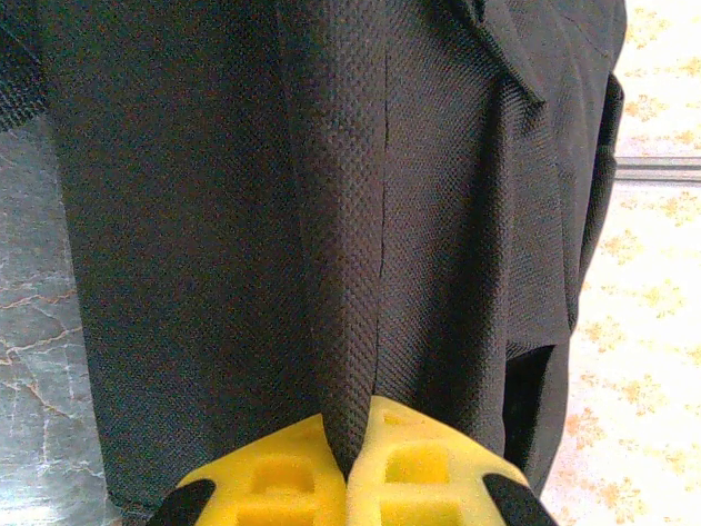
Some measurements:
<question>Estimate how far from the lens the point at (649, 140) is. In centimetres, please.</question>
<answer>64.4 cm</answer>
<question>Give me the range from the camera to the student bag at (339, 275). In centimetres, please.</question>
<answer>6.8 cm</answer>
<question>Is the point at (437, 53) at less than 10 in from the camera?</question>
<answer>yes</answer>
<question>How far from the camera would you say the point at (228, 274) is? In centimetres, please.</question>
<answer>12.0 cm</answer>
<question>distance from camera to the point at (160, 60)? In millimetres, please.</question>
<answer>110 mm</answer>
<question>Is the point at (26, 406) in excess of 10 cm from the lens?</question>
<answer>yes</answer>
